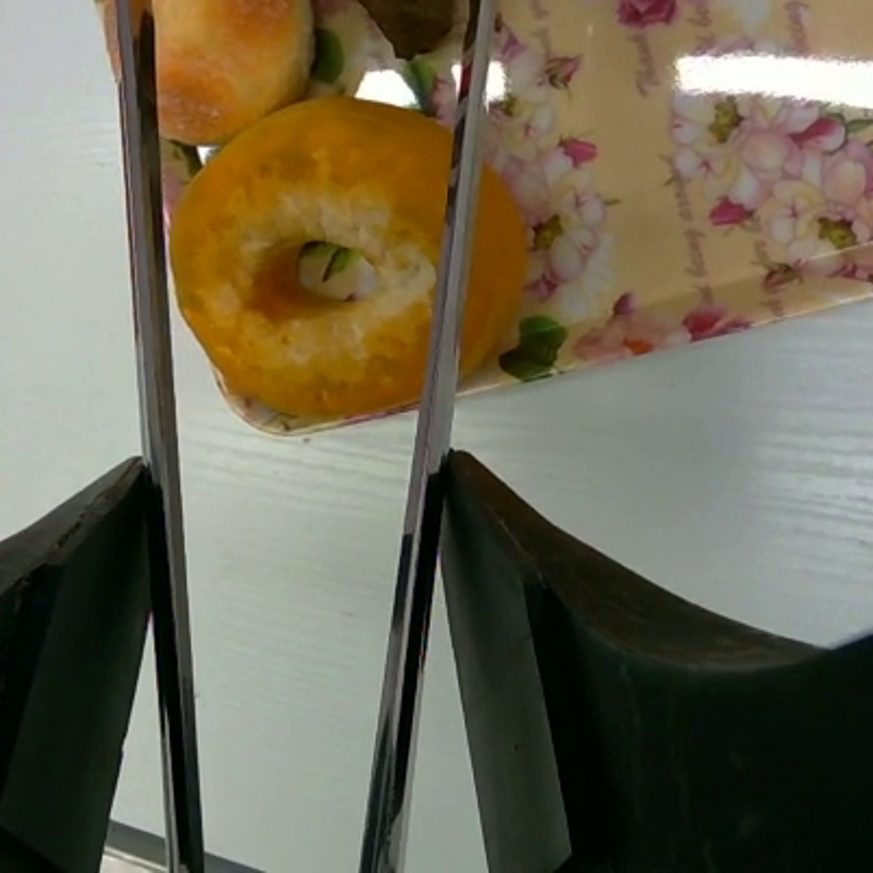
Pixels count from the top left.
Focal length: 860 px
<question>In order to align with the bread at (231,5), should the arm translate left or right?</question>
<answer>Left.</answer>
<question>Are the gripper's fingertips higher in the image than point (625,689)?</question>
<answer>Yes.</answer>
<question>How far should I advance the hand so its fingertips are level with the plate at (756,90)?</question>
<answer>Approx. 100 millimetres.</answer>
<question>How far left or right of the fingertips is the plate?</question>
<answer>109 millimetres right.</answer>
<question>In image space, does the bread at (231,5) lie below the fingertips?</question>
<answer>No.</answer>
